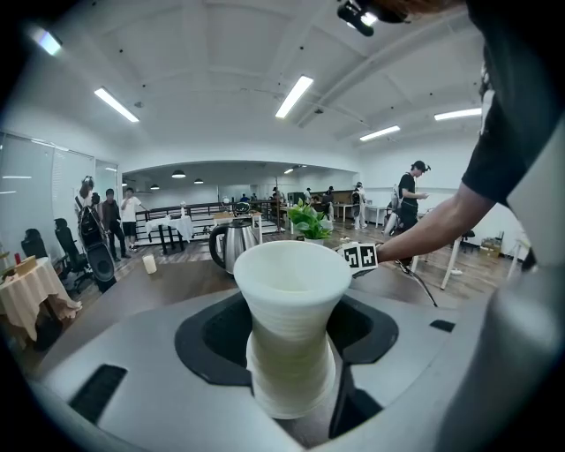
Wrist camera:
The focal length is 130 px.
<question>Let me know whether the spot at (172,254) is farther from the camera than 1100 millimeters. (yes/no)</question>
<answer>yes</answer>
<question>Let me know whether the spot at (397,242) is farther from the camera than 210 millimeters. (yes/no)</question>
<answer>yes</answer>
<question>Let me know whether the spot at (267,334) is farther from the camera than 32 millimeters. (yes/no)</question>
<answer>yes</answer>
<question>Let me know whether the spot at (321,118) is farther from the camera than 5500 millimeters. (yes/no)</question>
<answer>no</answer>
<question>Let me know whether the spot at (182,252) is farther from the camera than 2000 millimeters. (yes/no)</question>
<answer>yes</answer>
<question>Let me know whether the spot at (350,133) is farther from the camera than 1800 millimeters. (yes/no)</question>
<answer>yes</answer>
